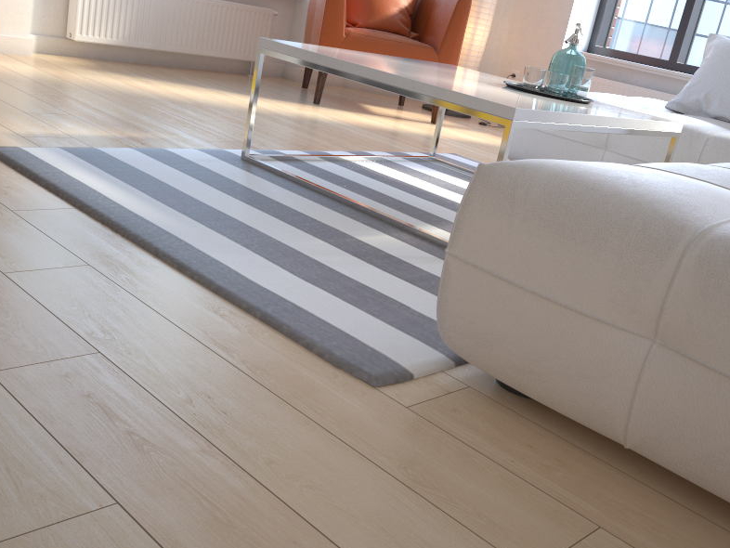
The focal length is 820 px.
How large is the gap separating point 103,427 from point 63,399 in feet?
0.31

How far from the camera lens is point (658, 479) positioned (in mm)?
1329

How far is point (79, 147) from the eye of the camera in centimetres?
271

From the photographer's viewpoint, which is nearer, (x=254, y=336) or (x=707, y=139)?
(x=254, y=336)

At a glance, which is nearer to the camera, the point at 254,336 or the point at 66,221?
the point at 254,336

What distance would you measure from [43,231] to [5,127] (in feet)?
3.56

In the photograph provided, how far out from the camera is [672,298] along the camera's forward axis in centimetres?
121

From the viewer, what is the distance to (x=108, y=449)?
1113mm

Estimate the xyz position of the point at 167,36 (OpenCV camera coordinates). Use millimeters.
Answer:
(-1214, -1460, 5066)

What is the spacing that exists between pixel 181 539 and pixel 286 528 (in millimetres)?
130

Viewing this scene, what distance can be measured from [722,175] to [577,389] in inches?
27.8

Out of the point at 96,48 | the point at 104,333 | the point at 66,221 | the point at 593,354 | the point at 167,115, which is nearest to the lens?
the point at 593,354

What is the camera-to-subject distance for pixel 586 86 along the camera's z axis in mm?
2876

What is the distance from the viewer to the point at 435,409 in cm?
141

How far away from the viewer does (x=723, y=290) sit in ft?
3.82

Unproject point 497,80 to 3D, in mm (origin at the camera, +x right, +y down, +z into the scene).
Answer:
(513, -750, 3178)

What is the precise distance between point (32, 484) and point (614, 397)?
850mm

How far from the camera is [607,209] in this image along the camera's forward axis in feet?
4.25

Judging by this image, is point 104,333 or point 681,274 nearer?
point 681,274

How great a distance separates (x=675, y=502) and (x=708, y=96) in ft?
10.0

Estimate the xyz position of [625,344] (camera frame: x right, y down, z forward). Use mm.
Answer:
(403, 109, 1272)

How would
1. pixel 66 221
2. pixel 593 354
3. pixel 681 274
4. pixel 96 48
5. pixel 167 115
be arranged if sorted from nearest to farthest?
pixel 681 274 → pixel 593 354 → pixel 66 221 → pixel 167 115 → pixel 96 48

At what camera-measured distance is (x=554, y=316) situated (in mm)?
1342
